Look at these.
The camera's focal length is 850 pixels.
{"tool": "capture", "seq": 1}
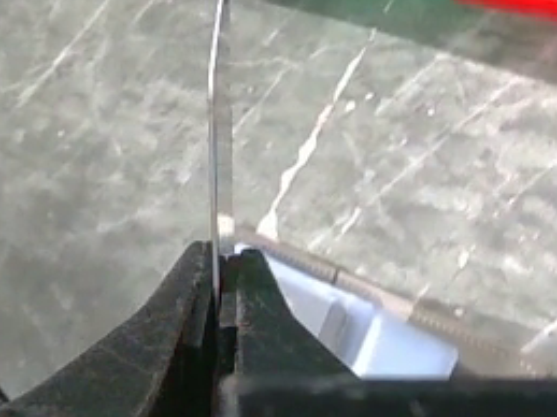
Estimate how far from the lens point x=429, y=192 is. 30.5cm
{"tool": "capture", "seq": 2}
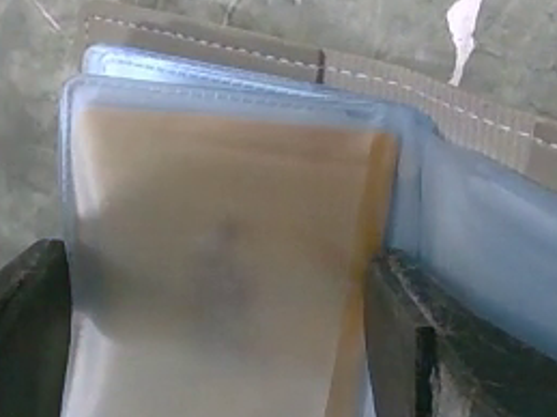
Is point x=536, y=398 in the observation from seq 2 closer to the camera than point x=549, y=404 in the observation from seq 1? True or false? false
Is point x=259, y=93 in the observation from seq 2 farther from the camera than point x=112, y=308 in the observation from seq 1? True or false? false
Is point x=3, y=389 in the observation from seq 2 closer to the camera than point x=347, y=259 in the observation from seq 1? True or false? true
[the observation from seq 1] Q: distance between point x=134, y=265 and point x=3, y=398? 9.6cm
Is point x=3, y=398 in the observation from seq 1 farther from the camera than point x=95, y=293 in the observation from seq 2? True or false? true
